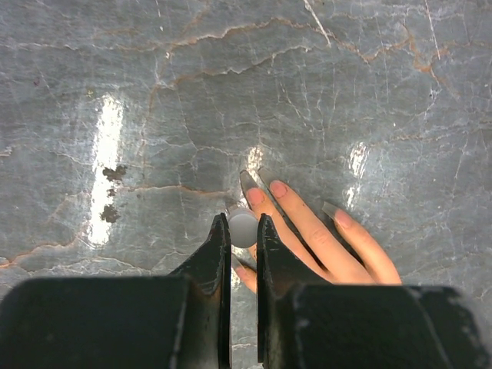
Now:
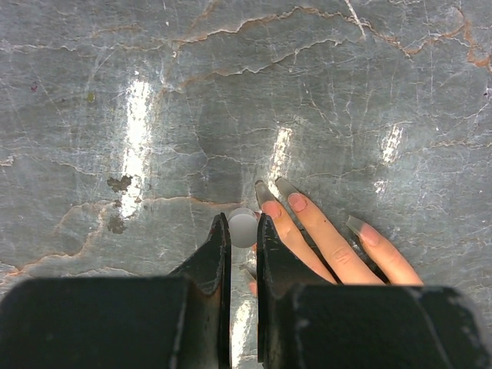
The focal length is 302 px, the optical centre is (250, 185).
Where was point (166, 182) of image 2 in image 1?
[158, 172]
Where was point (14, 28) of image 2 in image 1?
[20, 28]
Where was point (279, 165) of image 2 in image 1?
[261, 156]
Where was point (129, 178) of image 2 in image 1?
[123, 168]
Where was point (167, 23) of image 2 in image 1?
[161, 28]
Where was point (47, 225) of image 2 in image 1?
[41, 215]
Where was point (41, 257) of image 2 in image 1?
[33, 248]
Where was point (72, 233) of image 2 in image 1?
[66, 222]
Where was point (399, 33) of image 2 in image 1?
[358, 43]
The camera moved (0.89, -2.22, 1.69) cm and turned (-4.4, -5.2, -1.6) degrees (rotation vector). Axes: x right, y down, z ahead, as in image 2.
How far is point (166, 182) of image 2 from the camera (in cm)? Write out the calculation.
Match in image 1: (158, 172)
Lens distortion: small
Corrected for the turn = (158, 172) rotated by (4.4, 5.2, 1.6) degrees = (187, 147)
Shift in y = 147 − 182 = -35 px
Pixels from centre = 147 − 185 = -38 px
Depth = (focal length × move down − pixels from centre × move ahead) ÷ shift = (302 × (-2.22) − (-38) × 1.69) ÷ (-35) = (-670.44 − (-64.22)) ÷ (-35) = -606.22 ÷ (-35) = 17.3 cm
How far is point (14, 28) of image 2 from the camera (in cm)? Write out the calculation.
Match in image 1: (20, 28)
Lens distortion: small
Corrected for the turn = (20, 28) rotated by (4.4, 5.2, 1.6) degrees = (57, 2)
Shift in x = 57 − 14 = 43 px
Pixels from centre = 57 − 250 = -193 px
Depth = (focal length × move right − pixels from centre × move ahead) ÷ shift = (302 × 0.89 − (-193) × 1.69) ÷ 43 = (268.78 − (-326.17)) ÷ 43 = 594.95 ÷ 43 = 13.8 cm
